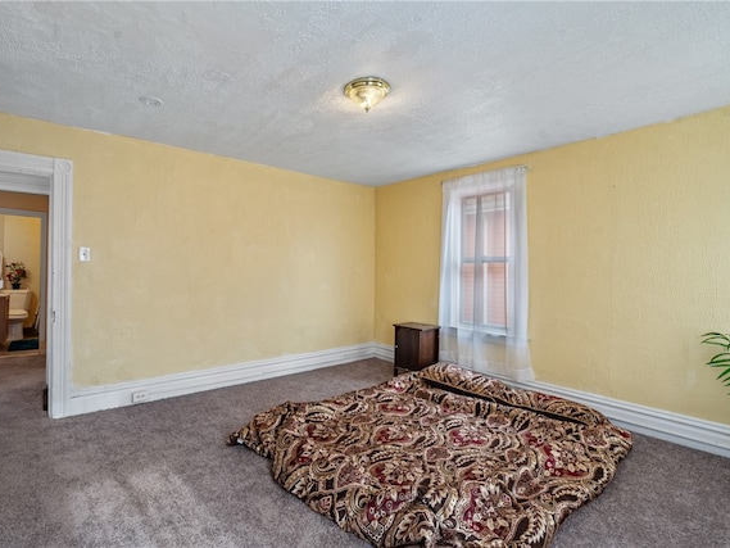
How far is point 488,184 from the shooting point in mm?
4157

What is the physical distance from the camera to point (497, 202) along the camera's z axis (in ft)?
13.5

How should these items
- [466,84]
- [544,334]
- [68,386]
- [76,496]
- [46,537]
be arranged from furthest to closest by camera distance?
[544,334]
[68,386]
[466,84]
[76,496]
[46,537]

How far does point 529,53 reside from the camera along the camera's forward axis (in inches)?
83.9

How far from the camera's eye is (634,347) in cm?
322

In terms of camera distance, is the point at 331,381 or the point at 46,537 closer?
the point at 46,537

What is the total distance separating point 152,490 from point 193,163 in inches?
114

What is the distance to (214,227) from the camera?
4.00 m

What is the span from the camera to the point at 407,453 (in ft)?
7.56

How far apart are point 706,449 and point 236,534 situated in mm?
3116

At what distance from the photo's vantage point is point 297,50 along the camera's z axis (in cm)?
208

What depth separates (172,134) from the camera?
3.34 meters

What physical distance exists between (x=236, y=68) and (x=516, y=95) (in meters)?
1.77

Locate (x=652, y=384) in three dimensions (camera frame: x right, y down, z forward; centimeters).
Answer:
(219, 84, 312)

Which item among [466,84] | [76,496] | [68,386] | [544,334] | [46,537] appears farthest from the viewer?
[544,334]

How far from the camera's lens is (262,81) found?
241 centimetres

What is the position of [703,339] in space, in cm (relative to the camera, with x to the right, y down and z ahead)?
(238, 46, 290)

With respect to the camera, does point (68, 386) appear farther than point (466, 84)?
Yes

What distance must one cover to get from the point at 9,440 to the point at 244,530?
2076mm

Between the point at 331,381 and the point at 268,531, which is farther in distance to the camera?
the point at 331,381

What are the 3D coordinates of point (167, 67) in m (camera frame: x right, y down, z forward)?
(-1.13, -1.18, 2.22)

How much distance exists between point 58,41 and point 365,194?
3772mm

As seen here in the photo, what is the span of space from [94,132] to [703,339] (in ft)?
16.3
